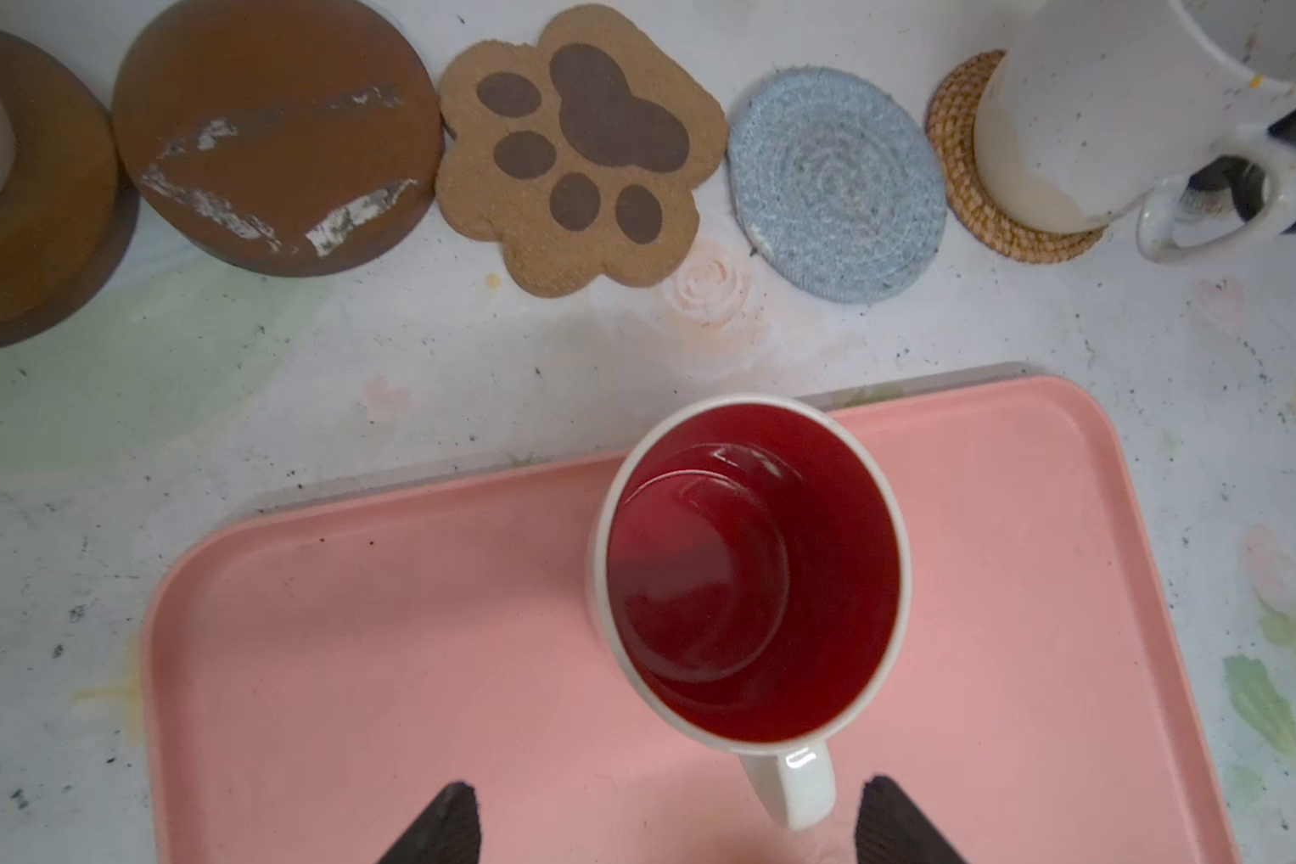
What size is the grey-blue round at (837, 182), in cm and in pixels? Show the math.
Physical size ≈ 11.0 cm
Edges: (837, 70), (837, 303)
Size in pixels = 303 - 70 = 233 px
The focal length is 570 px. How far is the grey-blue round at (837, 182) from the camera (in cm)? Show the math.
Distance from the camera = focal length * physical size / size in pixels = 570 * 11.0 / 233 = 26.9 cm
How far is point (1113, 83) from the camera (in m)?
0.206
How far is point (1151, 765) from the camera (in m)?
0.249
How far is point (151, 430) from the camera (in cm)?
19.8
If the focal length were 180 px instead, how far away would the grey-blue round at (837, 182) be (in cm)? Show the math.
Distance from the camera = focal length * physical size / size in pixels = 180 * 11.0 / 233 = 8.5 cm
